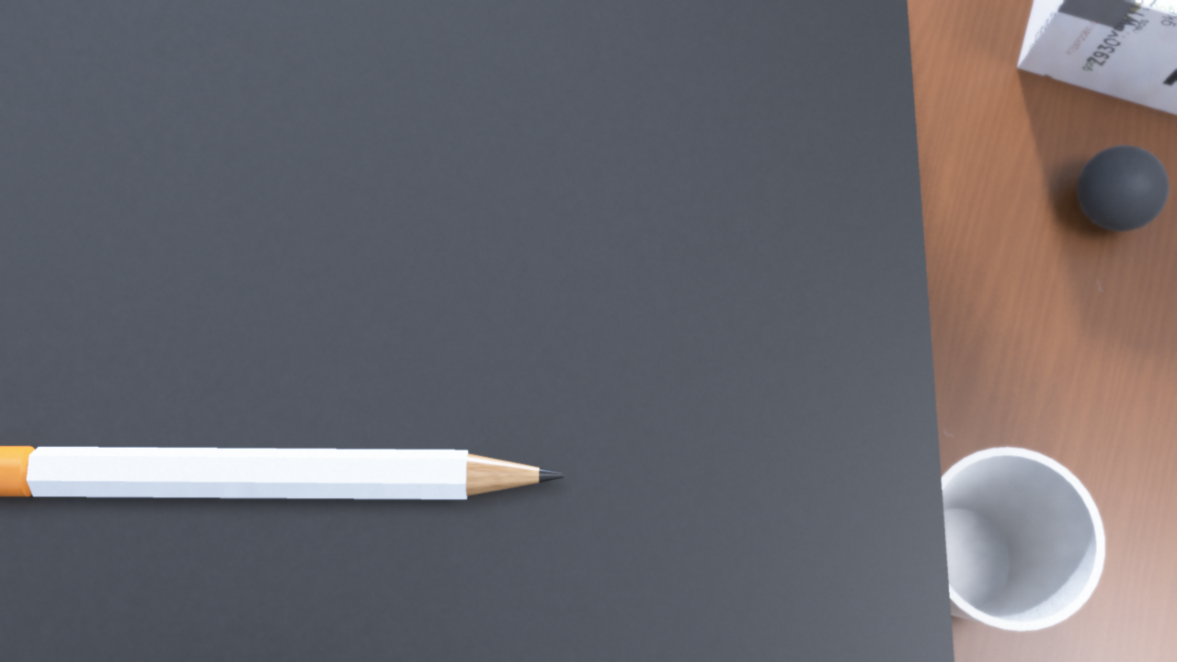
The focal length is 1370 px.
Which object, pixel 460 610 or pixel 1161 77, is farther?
pixel 1161 77

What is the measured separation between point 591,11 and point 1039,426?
0.448 m

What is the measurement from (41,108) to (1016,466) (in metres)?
0.426

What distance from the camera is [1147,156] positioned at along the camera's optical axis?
62.3 cm

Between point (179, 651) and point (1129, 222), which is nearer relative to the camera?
point (179, 651)

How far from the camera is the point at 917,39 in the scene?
2.222 feet

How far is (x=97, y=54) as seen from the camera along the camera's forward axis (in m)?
0.236

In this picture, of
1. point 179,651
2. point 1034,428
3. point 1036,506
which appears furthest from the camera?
point 1034,428

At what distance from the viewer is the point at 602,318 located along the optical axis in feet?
0.740

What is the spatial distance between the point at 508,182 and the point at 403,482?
0.180 feet

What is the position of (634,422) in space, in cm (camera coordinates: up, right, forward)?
(-1.5, 0.7, 22.1)

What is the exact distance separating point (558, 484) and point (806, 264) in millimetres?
55

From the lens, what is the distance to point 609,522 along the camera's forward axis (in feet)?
0.710

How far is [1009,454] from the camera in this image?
0.543 m

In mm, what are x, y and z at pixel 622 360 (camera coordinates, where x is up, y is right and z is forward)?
(-5, 5, 224)

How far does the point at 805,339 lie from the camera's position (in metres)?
0.225

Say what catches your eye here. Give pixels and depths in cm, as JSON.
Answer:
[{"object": "pencil", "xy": [257, 473], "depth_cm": 21.0}, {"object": "cup", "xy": [1019, 540], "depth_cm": 59.5}]

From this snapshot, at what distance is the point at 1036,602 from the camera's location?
1.825 ft
